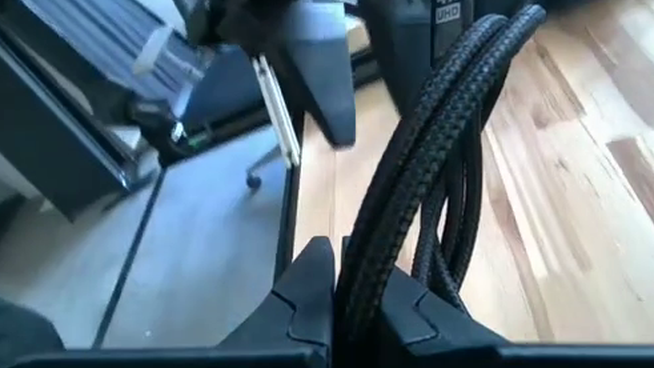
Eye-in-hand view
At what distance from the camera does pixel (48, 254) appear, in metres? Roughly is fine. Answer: I'd estimate 2.74 metres.
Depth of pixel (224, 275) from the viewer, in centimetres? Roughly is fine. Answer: Pixel (224, 275) sits about 177 centimetres away.
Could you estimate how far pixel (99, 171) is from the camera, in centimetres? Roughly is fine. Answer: Maybe 269 centimetres.
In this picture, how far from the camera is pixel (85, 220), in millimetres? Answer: Approximately 2772 millimetres.
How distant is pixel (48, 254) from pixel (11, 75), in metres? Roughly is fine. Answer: Roughly 1.19 metres in a straight line.
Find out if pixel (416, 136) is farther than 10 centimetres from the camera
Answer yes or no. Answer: No.
